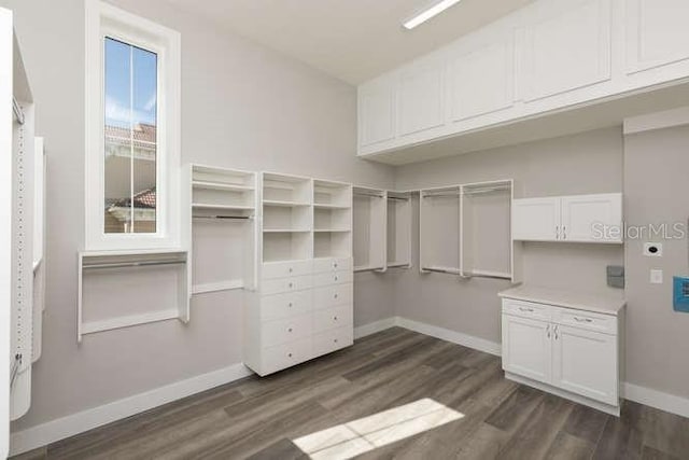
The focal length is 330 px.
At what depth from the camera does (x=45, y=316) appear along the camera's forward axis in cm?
217

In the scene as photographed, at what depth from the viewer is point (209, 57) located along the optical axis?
289 centimetres

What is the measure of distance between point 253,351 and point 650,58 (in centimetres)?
369

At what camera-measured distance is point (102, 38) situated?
2.44 metres

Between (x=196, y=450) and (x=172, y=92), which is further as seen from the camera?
(x=172, y=92)

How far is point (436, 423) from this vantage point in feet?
7.86

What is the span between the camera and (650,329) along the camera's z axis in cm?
264

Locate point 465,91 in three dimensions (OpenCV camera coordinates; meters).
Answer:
(1.14, -1.31, 3.06)

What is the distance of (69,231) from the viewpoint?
7.40 ft

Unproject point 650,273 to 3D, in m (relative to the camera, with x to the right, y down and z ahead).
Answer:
(2.48, 0.35, 2.64)

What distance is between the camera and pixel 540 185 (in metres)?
3.36

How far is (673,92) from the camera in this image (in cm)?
220

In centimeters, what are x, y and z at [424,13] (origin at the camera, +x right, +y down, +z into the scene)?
(65, -176, 265)

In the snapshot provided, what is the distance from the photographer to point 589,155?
10.0 feet

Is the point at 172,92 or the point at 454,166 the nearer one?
the point at 172,92

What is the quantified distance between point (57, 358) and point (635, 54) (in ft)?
14.4

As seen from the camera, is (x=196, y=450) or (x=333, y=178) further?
(x=333, y=178)

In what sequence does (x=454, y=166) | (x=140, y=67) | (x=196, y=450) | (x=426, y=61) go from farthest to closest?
1. (x=454, y=166)
2. (x=426, y=61)
3. (x=140, y=67)
4. (x=196, y=450)

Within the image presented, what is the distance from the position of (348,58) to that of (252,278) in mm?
2505

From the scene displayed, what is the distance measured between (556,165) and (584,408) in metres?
2.18

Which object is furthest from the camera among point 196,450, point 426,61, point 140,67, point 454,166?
point 454,166

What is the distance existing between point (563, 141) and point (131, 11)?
3946 millimetres

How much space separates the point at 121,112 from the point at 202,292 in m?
1.59
